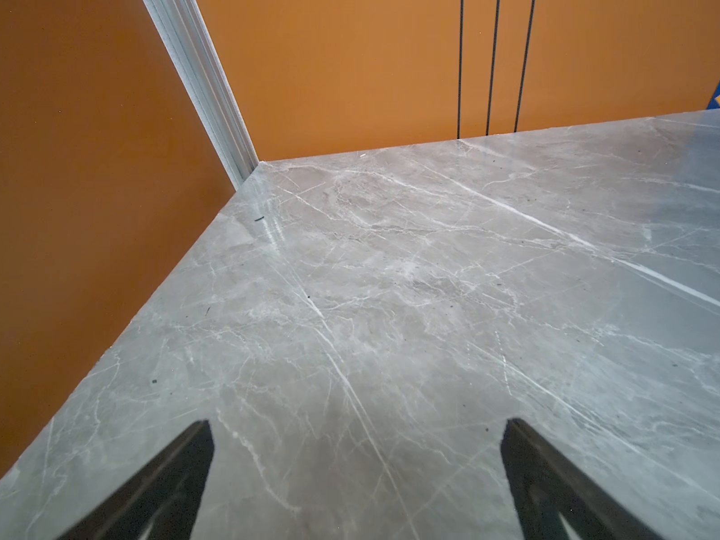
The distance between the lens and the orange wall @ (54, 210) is 27cm.
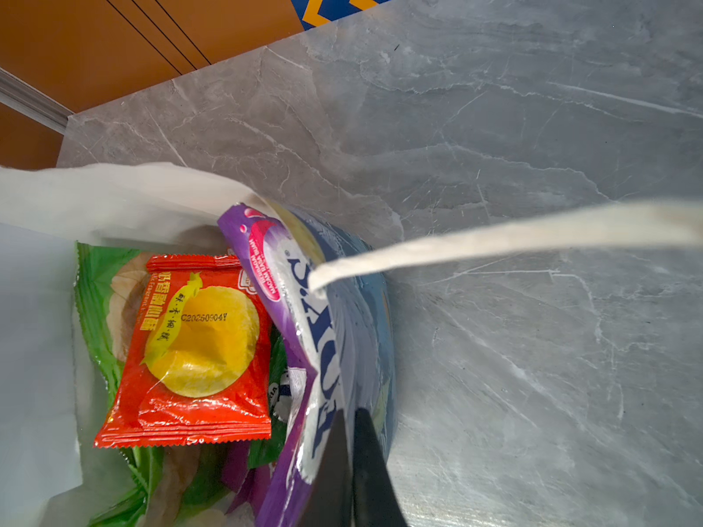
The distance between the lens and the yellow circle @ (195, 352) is 16cm.
